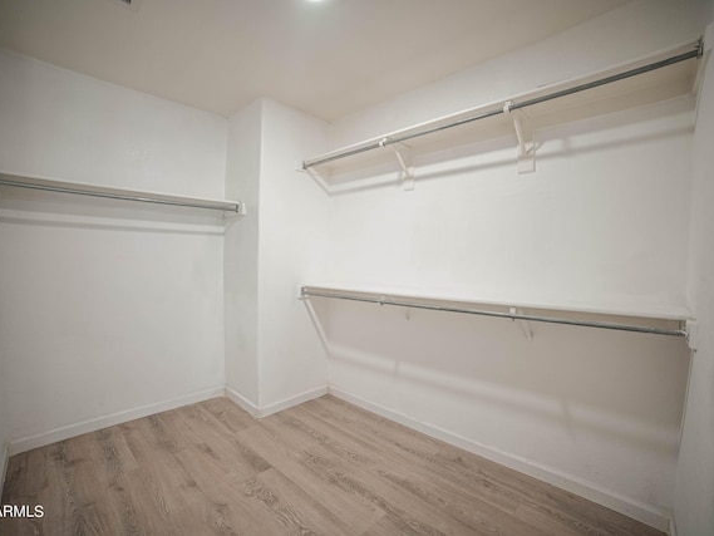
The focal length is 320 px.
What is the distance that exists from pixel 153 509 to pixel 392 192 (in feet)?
8.01

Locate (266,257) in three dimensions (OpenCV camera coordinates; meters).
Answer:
(-0.74, -0.08, 2.65)

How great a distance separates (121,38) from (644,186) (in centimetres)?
296

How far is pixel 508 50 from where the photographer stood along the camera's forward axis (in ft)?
6.55

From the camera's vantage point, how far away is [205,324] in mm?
2927

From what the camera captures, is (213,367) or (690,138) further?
(213,367)

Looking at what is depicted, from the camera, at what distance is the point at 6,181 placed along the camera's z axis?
1.88 meters

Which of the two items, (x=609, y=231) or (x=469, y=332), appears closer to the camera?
(x=609, y=231)

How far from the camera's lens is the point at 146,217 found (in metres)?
2.57

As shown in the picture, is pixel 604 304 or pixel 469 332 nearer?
pixel 604 304

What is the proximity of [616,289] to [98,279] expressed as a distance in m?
3.28

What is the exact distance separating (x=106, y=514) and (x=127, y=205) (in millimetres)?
1976

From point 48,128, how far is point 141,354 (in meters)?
1.71

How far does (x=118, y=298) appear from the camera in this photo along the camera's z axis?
2.46 m

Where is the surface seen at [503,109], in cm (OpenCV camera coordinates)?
(78, -84, 173)

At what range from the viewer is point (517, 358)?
6.42 ft

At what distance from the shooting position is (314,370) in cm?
302

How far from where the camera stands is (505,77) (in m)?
2.02

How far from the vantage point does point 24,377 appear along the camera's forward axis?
6.91ft

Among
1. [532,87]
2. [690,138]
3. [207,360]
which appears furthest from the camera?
[207,360]

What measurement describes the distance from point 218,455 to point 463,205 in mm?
2302

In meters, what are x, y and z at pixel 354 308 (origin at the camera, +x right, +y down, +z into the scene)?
(-0.02, 0.36, 2.88)

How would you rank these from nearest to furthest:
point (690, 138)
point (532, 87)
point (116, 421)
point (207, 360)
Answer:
point (690, 138)
point (532, 87)
point (116, 421)
point (207, 360)
